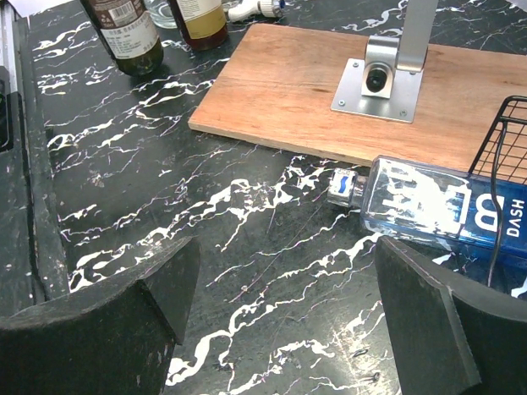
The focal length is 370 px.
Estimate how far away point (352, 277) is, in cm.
35.2
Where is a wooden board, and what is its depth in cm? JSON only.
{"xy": [265, 106], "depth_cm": 47.0}
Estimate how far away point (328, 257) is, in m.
0.366
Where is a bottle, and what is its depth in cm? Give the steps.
Location: (115, 8)
Endpoints: (99, 37), (146, 11)
Size in the image = sqrt((146 - 99)**2 + (37 - 11)**2) = 54 px
Physical size ~ 7.5 cm
Depth = focal length * physical size / size in the image = 370 * 7.5 / 54 = 51.4 cm
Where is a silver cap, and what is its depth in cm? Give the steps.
Location: (342, 185)
Endpoints: (337, 204), (346, 169)
Size in the image = sqrt((346 - 337)**2 + (204 - 169)**2) = 36 px
Physical size ~ 3.2 cm
Depth = focal length * physical size / size in the image = 370 * 3.2 / 36 = 32.9 cm
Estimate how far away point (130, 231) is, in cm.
40.6
